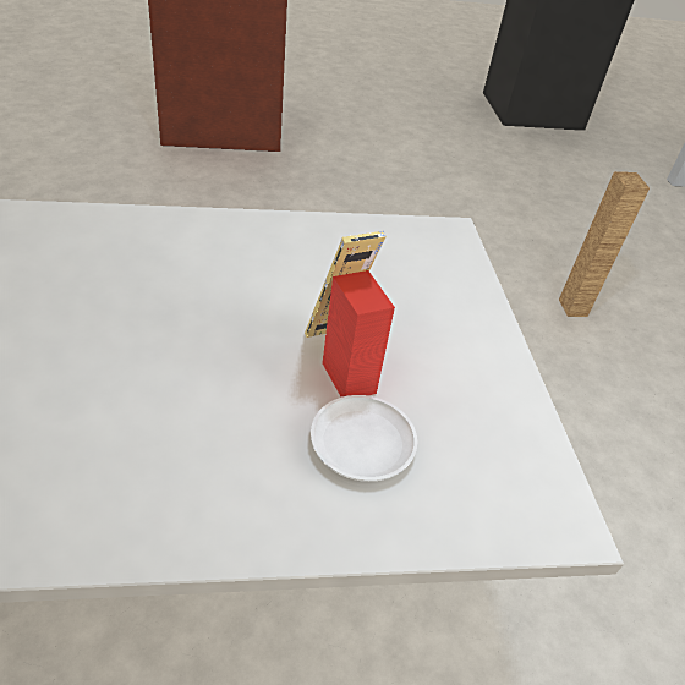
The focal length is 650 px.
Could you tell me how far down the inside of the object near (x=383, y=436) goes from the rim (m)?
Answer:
0.014
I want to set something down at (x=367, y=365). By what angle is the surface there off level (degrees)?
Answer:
90
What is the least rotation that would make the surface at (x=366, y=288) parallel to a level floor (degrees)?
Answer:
0
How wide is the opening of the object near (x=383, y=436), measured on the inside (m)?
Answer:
0.138
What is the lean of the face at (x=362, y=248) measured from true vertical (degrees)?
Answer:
20
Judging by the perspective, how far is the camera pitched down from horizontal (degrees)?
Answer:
43
